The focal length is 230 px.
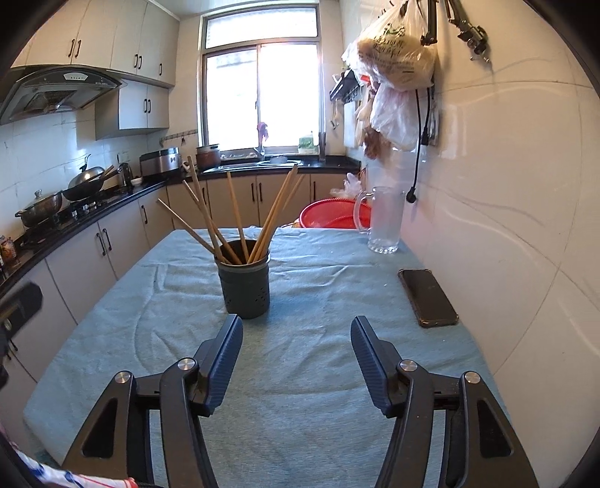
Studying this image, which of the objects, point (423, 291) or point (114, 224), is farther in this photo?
point (114, 224)

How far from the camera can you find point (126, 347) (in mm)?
266

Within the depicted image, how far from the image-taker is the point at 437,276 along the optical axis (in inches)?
22.82

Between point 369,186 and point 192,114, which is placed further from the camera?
point 192,114

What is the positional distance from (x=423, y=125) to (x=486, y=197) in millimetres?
344

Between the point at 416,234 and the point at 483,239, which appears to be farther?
the point at 416,234

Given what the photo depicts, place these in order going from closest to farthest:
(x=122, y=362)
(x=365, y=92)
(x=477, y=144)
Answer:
(x=122, y=362) → (x=477, y=144) → (x=365, y=92)

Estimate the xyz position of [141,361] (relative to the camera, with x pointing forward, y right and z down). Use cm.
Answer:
(25.0, -21.9, 14.6)

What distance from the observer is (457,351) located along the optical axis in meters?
0.258

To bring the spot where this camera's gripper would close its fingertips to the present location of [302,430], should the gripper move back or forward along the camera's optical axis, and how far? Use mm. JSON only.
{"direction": "forward", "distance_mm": 61}

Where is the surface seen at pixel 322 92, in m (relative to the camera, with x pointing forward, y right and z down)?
(1.595, 0.226, -1.432)

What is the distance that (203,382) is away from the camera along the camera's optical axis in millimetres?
68

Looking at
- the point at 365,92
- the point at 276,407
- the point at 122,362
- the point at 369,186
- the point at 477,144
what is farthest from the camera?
the point at 369,186

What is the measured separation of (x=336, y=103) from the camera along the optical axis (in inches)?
61.23

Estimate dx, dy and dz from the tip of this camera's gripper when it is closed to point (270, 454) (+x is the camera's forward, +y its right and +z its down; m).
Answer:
(0.035, -0.026, 0.154)

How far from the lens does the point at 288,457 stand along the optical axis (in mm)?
162

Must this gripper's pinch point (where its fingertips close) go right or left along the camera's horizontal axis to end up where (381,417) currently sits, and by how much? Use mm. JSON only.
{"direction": "right", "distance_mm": 92}

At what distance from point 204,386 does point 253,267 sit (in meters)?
0.240

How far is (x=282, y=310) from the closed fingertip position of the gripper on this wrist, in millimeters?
239

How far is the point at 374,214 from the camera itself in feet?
1.707

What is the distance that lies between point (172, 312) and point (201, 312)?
0.055m

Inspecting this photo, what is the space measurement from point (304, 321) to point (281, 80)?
212.0 centimetres

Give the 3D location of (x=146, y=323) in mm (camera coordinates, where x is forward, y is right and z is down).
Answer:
(316, -251, 108)

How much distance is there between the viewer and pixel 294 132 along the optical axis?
6.041ft

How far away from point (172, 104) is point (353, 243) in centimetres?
220.5

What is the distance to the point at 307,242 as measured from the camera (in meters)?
0.587

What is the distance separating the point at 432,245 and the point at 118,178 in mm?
2167
